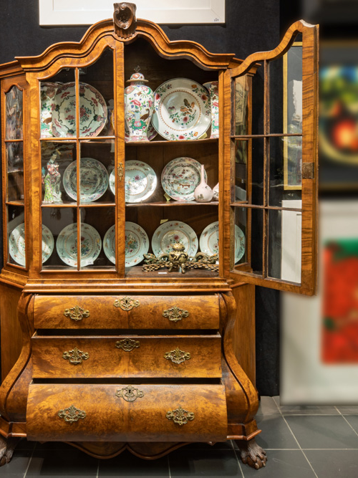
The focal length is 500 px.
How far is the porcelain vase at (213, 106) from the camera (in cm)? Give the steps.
Opposite edges: (210, 81), (213, 138)
True size ~ 29.9 cm
Size in the image = sqrt((213 - 210)**2 + (138 - 81)**2) = 57 px
Depth = focal length * true size / size in the image = 500 * 29.9 / 57 = 262.3 cm
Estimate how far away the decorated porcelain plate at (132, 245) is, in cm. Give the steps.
Opposite edges: (102, 244), (149, 244)
True size ~ 25.8 cm
Size in the image = 149 - 102 = 47 px
Depth = focal length * true size / size in the image = 500 * 25.8 / 47 = 274.5 cm
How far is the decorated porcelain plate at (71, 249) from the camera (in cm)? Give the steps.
Opposite edges: (56, 244), (101, 244)
True size ~ 23.5 cm
Size in the image = 101 - 56 = 45 px
Depth = focal length * true size / size in the image = 500 * 23.5 / 45 = 261.1 cm
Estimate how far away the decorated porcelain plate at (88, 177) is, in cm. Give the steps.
Opposite edges: (62, 178), (108, 178)
True size ~ 23.5 cm
Size in the image = 108 - 62 = 46 px
Depth = focal length * true size / size in the image = 500 * 23.5 / 46 = 255.4 cm
